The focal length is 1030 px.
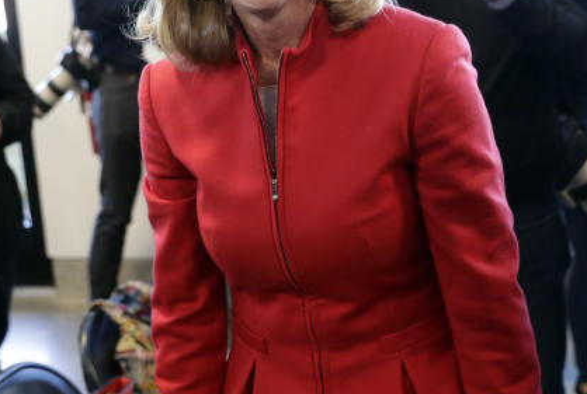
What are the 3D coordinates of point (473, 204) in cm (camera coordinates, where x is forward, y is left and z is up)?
(133, -23, -1)

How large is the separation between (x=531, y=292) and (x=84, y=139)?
132 inches

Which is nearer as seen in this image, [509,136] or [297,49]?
[297,49]

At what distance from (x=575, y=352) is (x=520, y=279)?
1.45 m

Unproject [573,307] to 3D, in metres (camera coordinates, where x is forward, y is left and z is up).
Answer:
(3.32, -0.92, -0.36)

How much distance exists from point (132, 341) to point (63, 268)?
10.0 ft

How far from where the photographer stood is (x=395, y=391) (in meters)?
1.36

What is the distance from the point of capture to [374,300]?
1.37 metres

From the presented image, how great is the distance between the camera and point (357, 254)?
1.32m

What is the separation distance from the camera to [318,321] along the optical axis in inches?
53.7

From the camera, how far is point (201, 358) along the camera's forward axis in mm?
1492

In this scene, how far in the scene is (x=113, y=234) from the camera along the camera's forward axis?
4.44m

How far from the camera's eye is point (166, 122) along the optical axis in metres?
1.45

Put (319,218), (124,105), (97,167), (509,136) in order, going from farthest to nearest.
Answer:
1. (97,167)
2. (124,105)
3. (509,136)
4. (319,218)

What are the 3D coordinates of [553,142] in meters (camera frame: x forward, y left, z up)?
(2.17, -0.56, 0.12)

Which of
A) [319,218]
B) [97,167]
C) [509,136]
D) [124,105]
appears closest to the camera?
[319,218]

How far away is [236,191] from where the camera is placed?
1.36 metres

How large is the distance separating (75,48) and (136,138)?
0.77 meters

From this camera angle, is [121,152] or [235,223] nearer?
[235,223]

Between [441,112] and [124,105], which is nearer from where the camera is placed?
[441,112]

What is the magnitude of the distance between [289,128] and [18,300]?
429cm

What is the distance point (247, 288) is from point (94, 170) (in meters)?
3.87

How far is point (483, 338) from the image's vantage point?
53.3 inches
